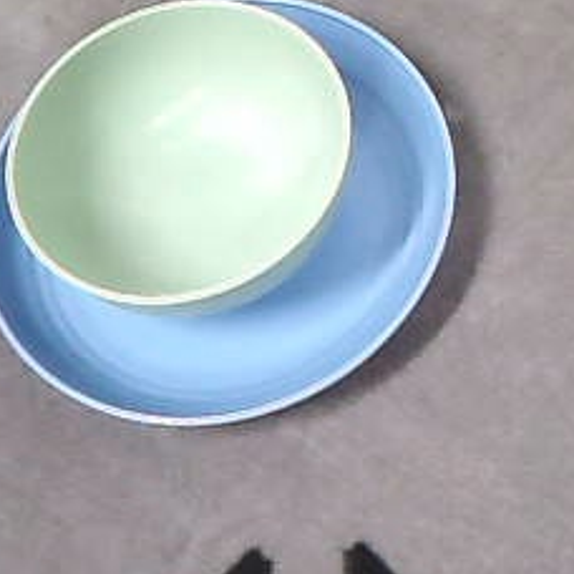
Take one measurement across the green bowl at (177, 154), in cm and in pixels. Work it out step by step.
Actual size ≈ 13.8 cm
Edges: (8, 154), (348, 154)
Size in pixels = 348 − 8 = 340 px
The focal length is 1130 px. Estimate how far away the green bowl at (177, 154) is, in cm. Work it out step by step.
Depth = focal length × actual size ÷ size in pixels = 1130 × 13.8 ÷ 340 = 45.9 cm
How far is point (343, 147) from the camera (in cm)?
42.8
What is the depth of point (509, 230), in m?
0.461
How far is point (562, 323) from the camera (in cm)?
44.0
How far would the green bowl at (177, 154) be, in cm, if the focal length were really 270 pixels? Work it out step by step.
Depth = focal length × actual size ÷ size in pixels = 270 × 13.8 ÷ 340 = 11.0 cm
